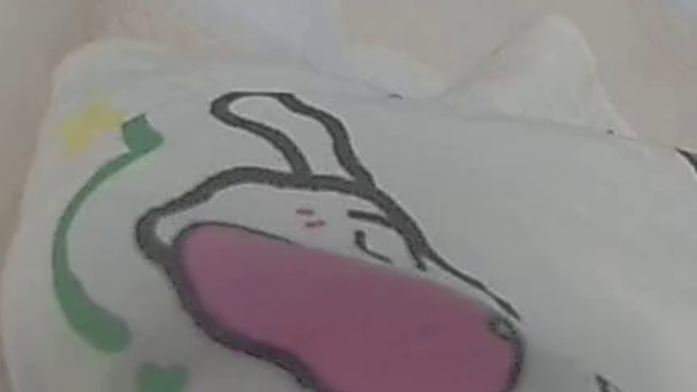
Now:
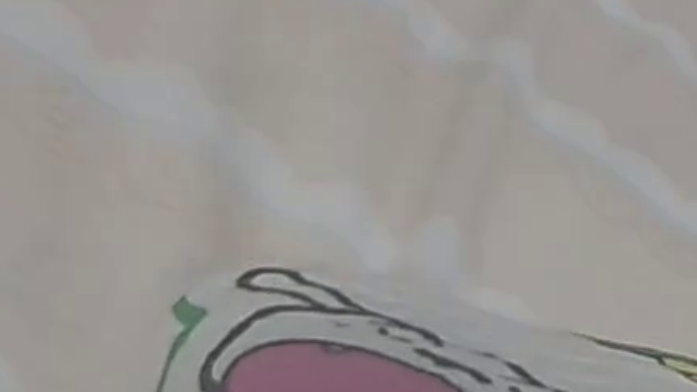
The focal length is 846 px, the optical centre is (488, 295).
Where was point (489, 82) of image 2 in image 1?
out of view
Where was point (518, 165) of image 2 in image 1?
out of view
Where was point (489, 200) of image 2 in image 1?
out of view
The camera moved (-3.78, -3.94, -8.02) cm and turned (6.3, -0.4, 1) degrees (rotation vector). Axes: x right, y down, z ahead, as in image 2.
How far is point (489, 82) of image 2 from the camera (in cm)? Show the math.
In image 1: out of view, so can't triangulate
Depth ≈ 24.3 cm
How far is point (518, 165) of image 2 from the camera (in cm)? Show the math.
In image 1: out of view, so can't triangulate
Depth ≈ 23.4 cm
